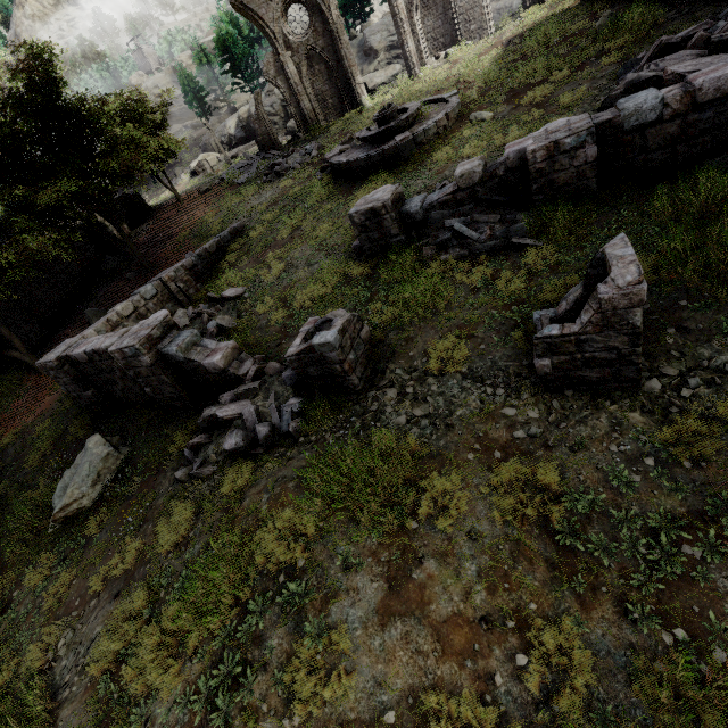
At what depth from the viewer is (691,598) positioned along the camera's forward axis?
12.8ft

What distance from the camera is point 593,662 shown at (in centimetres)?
386

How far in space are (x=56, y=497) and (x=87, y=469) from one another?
1165 mm

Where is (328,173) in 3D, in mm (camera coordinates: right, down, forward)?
(-1772, -9422, 18000)

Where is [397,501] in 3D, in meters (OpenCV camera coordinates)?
(0.48, 1.96, 5.21)

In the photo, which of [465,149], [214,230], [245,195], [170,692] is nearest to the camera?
[170,692]

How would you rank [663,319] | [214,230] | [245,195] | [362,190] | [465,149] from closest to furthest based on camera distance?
[663,319] → [465,149] → [362,190] → [214,230] → [245,195]

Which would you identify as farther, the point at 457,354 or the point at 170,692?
the point at 457,354

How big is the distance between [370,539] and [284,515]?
4.36 ft

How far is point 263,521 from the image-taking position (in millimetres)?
5609

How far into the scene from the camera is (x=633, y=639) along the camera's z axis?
386cm

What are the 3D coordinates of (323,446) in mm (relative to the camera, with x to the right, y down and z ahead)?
(-738, 1508, 6656)

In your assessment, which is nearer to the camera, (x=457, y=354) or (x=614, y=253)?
(x=614, y=253)

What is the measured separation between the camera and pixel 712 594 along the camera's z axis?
12.6 feet

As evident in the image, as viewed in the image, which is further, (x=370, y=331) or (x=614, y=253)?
(x=370, y=331)

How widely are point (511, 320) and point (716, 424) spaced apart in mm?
3402

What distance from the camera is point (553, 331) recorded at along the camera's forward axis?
5.23 meters

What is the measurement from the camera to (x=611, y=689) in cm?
368

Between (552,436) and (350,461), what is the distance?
120 inches

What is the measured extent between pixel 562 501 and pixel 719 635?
174 cm

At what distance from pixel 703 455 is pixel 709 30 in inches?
421

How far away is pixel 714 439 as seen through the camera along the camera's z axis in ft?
15.3

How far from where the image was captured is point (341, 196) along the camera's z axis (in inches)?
611
